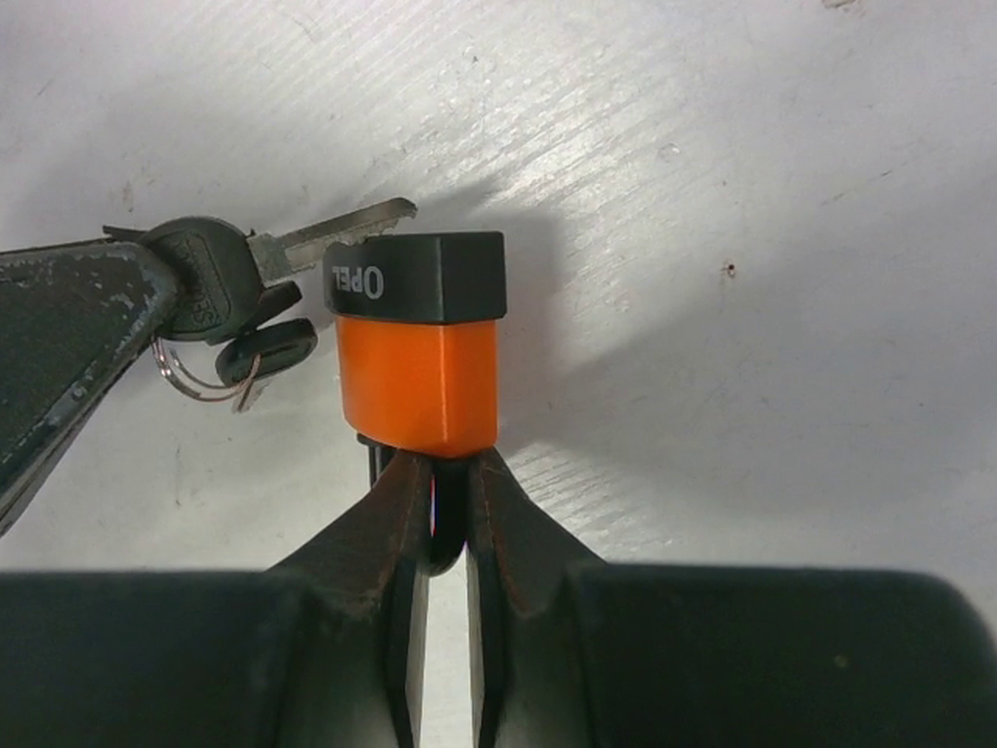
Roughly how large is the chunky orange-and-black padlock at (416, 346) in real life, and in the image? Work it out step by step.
Physical span ≈ 4.1 cm
Edges: (413, 234), (419, 451)
Apparent span = √((419 − 413)² + (451 − 234)²) = 217 px
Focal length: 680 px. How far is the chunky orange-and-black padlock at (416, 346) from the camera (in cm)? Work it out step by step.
Depth = focal length × physical span / apparent span = 680 × 4.1 / 217 = 12.8 cm
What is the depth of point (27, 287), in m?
0.113
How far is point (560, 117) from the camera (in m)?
0.136
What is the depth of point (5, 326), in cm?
11.3
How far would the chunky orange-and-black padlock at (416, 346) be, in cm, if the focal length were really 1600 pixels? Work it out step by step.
Depth = focal length × physical span / apparent span = 1600 × 4.1 / 217 = 30.2 cm
